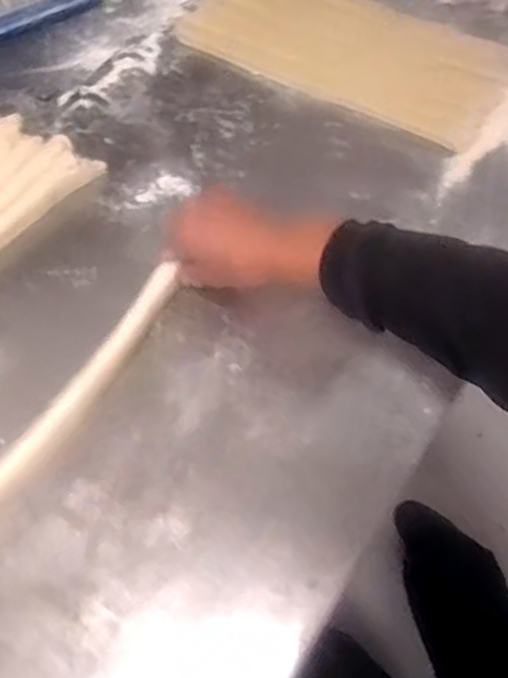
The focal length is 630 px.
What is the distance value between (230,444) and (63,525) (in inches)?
5.88

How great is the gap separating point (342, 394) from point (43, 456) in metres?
0.262

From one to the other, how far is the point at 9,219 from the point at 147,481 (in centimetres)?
31.2

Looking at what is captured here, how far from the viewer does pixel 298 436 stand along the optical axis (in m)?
0.549

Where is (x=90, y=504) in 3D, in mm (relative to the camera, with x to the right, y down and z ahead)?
(-134, 137, 523)

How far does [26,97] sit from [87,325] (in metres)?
0.315

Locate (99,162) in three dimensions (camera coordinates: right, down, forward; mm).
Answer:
(-164, -187, 704)

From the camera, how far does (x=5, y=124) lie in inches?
27.44

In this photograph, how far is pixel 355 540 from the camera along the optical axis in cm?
50.8

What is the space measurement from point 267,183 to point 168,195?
0.108 meters

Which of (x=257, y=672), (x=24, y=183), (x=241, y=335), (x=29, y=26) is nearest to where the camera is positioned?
(x=257, y=672)

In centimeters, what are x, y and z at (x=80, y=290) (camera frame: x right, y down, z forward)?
(-16.9, -4.6, 63.7)

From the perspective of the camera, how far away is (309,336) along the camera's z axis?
23.56 inches

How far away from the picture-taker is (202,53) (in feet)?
2.621

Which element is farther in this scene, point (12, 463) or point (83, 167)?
point (83, 167)

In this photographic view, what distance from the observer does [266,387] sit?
571 millimetres

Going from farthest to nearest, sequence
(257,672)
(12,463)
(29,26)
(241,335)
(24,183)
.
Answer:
(29,26), (24,183), (241,335), (12,463), (257,672)

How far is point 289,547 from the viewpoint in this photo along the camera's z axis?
0.501 m

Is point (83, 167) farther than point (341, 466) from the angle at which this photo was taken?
Yes

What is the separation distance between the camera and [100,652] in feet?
1.529

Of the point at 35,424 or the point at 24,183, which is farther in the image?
the point at 24,183

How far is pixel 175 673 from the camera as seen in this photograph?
1.517 feet

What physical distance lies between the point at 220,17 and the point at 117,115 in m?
0.204
